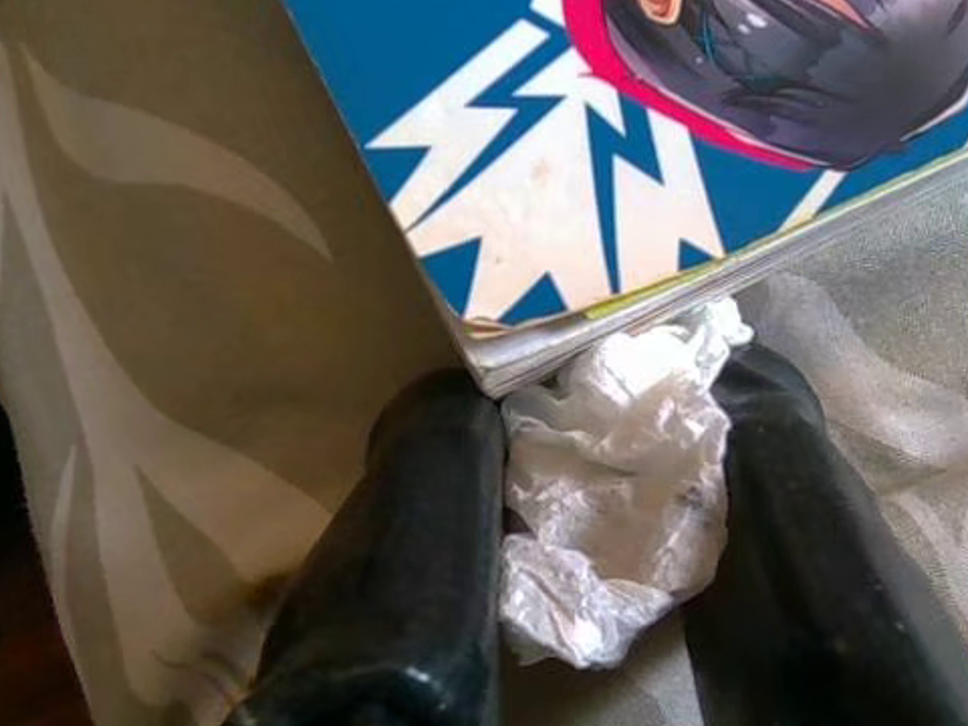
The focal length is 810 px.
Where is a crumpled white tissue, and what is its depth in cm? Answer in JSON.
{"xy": [603, 505], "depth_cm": 7.7}
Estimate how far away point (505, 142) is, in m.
0.077
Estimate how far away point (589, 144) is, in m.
0.077
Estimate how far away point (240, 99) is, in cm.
9.4
